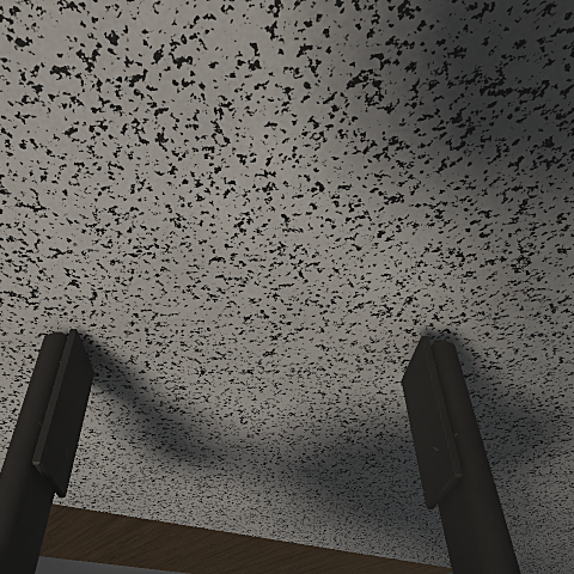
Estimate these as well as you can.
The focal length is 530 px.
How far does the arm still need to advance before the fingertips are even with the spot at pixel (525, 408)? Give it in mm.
8 mm
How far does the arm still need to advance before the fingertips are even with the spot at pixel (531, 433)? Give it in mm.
9 mm
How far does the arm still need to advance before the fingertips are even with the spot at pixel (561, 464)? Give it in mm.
11 mm
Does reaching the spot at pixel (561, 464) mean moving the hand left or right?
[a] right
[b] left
a
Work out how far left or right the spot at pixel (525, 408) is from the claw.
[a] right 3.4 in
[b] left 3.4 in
a
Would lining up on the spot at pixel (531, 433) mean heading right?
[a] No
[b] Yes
b
